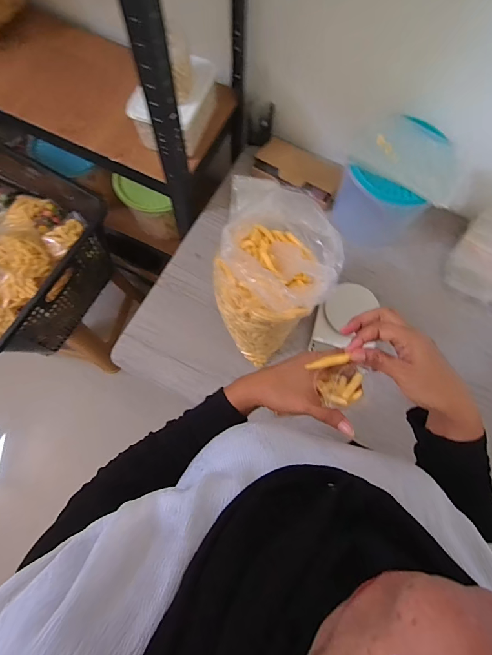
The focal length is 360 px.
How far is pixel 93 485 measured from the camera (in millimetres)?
415

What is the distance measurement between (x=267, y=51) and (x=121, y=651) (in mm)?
978

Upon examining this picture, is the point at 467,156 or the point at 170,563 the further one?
the point at 467,156

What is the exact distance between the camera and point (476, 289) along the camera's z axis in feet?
2.646

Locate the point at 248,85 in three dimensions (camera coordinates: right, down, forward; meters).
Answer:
(0.005, -0.559, 0.829)

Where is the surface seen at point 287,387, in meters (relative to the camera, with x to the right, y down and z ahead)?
(0.047, 0.067, 0.403)

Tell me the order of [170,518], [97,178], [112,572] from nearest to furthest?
[112,572]
[170,518]
[97,178]

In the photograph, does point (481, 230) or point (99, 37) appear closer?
point (481, 230)

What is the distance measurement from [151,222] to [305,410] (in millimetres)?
868

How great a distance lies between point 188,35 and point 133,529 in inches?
34.54

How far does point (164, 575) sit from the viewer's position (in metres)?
0.214

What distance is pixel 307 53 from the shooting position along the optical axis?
2.634ft

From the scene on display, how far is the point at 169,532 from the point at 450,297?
795 mm

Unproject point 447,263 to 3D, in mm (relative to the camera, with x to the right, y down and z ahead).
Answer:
(457, -144, 815)

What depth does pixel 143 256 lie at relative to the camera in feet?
4.474

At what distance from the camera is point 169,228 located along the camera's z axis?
1058mm

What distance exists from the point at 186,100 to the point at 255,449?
0.663m

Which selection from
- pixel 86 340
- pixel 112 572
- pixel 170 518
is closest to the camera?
pixel 112 572

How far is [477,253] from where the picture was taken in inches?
31.80

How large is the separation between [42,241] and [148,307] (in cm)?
34.1

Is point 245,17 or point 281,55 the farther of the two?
point 281,55

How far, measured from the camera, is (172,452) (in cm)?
40.9

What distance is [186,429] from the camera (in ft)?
1.375
